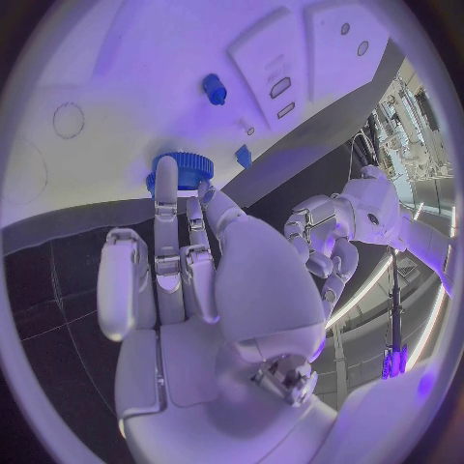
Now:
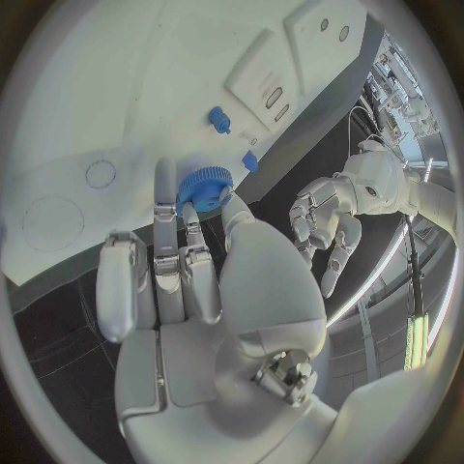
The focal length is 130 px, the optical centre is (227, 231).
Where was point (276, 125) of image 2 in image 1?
[278, 123]
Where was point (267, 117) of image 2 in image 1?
[269, 108]
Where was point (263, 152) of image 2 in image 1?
[259, 151]
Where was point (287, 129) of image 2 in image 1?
[288, 133]
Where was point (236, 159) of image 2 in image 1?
[229, 149]
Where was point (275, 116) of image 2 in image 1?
[279, 111]
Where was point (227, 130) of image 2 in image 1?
[222, 102]
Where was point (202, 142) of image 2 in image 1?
[191, 113]
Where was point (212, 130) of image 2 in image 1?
[205, 100]
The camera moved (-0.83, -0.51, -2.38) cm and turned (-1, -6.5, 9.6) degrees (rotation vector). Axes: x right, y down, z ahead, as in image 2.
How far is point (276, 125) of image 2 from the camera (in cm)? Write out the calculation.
Match in image 1: (278, 123)
Lens distortion: too large to triangulate
Estimated depth ≈ 15.3 cm
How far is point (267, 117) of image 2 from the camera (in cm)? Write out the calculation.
Match in image 1: (269, 108)
Lens distortion: too large to triangulate
Estimated depth ≈ 12.8 cm
